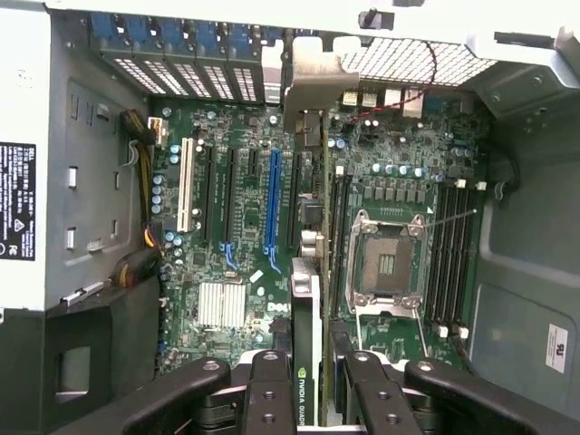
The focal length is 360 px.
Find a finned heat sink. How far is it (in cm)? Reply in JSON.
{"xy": [222, 304], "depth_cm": 34.7}
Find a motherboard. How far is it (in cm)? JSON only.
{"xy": [236, 137], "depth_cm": 34.1}
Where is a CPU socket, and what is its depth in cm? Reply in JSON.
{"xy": [384, 263], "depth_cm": 35.2}
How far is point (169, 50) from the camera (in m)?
0.228
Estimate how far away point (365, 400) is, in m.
0.083
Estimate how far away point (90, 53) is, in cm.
22.9
